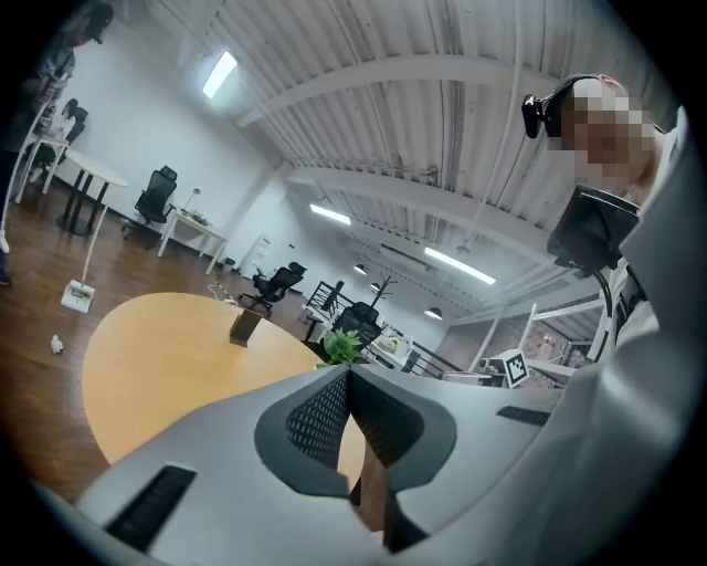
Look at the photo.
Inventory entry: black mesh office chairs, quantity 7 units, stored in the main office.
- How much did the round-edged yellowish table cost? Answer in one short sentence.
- The photo can't tell us what the table cost.
- Using depth, how far is pixel (x=389, y=270) from the spot seen at (x=244, y=327)?
- 4.89 m.
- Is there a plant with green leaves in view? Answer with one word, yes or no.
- Yes
- distance camera the spot seen at (x=244, y=327)
- 0.61 m.
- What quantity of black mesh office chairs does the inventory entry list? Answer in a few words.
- 7 units
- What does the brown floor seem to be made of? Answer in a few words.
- Wood or wood-look planks
